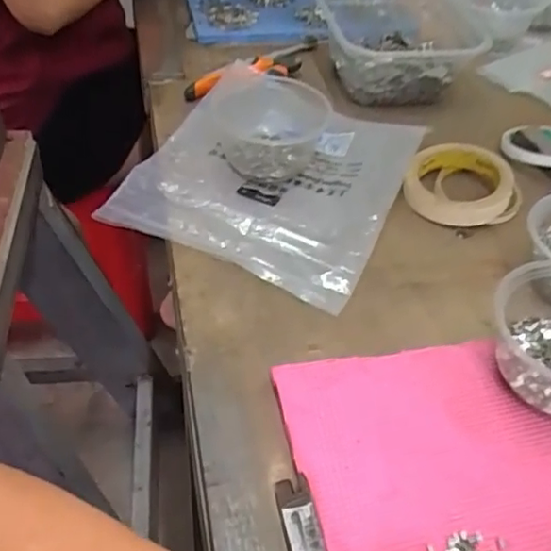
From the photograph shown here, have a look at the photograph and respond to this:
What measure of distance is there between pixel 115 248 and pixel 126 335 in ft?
1.110

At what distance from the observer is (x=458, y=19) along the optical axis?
2.503 ft

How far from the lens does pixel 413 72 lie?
2.202 ft

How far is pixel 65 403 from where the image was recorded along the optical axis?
3.705 feet

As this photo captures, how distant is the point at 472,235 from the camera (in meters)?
0.567

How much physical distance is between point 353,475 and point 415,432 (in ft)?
0.172

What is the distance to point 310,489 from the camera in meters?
0.380

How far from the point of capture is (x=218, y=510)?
38.0 cm

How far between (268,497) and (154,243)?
88.9 centimetres

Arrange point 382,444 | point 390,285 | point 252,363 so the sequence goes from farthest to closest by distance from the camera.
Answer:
point 390,285, point 252,363, point 382,444

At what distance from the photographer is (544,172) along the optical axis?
2.011 feet

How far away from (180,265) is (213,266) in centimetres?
2.7

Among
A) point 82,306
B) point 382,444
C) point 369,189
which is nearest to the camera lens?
point 382,444

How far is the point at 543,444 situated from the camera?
414mm

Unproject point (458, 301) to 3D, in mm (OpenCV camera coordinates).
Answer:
(150, 21, 510)

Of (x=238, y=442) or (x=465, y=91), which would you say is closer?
(x=238, y=442)

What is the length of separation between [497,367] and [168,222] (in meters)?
0.293

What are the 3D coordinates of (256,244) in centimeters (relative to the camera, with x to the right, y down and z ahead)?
(-1.7, -2.7, 53.9)

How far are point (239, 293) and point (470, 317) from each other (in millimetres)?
187

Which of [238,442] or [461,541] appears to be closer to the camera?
[461,541]

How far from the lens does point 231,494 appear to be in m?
0.385

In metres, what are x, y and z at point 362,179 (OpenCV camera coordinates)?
(0.084, -0.092, 0.590)
